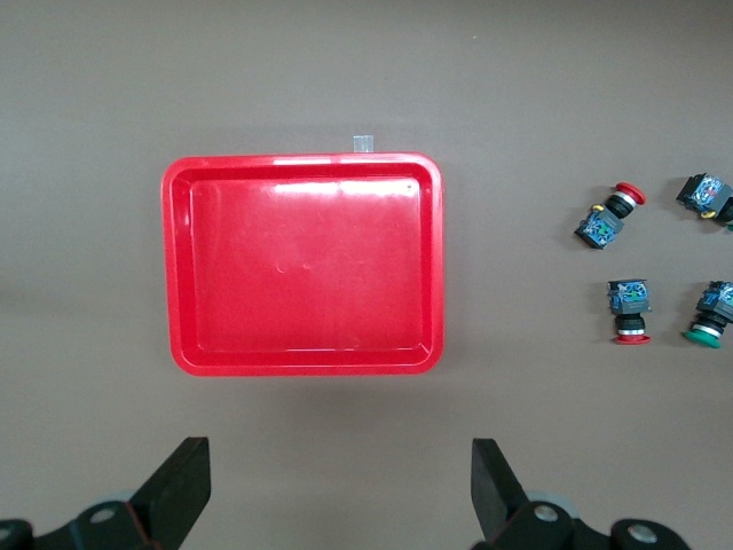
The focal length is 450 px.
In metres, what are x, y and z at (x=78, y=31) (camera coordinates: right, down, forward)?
(-0.351, -0.299, 0.530)

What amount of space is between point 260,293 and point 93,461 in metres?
0.322

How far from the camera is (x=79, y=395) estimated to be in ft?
1.892

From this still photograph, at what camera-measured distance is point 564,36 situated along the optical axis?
521 mm

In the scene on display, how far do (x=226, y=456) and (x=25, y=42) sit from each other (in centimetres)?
56.7

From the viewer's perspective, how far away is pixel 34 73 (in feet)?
1.759

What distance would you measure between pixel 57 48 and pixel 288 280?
393mm

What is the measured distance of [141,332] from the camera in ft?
1.861

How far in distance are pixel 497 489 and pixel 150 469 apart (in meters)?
0.602

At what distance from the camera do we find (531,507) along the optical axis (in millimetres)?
108

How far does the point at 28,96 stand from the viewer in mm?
539

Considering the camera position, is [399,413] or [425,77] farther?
[399,413]

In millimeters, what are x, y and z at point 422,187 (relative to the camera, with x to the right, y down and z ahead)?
(63, -112, 538)

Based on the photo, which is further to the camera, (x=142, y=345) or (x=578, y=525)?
(x=142, y=345)

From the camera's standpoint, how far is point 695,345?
0.558 metres

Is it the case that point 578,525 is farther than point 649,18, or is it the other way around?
point 649,18

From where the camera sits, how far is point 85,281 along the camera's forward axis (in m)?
0.561

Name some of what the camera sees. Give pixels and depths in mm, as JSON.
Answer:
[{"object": "red tray", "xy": [304, 265], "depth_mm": 554}, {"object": "red buttons", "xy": [609, 219], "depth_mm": 520}]
